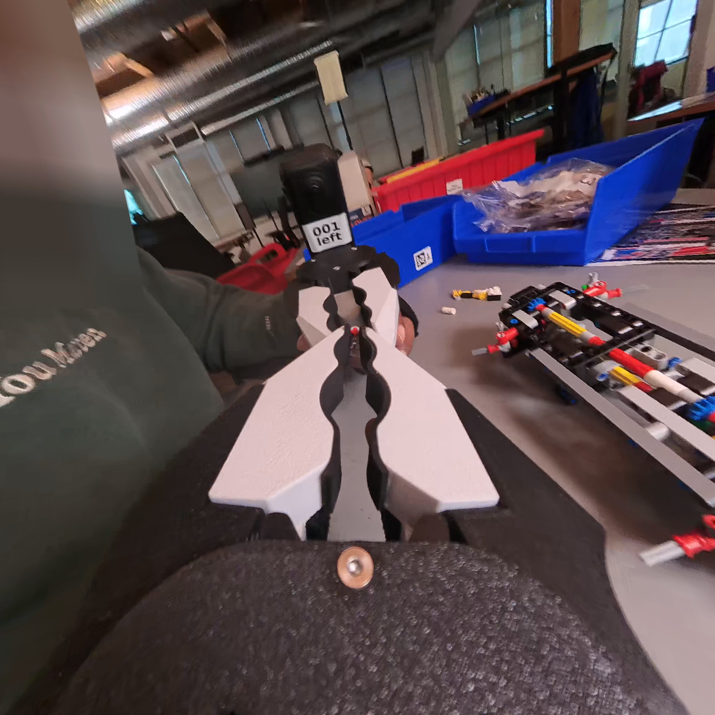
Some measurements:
Prompt: The point at (92,504) and the point at (475,460): which one is nearer to the camera?
[A] the point at (475,460)
[B] the point at (92,504)
Response: A

Prompt: From where this photo was taken, how far away is the point at (89,496)?
[A] 8.8 cm
[B] 17.7 cm
[C] 4.4 cm
Response: B

Prompt: How much distance lies between the point at (178,36) and the point at (475,460), point to point?
[A] 55.9 cm
[B] 577.6 cm
[C] 265.2 cm
[D] 121.7 cm
Response: B

Prompt: depth of the point at (523,98) relative to the point at (331,431), how much more
[A] 259.1 cm
[B] 446.3 cm
[C] 87.3 cm
[D] 150.4 cm
Response: A

Prompt: does the point at (343,29) exceed 700 cm in distance from the camera
[A] Yes
[B] No
Response: B

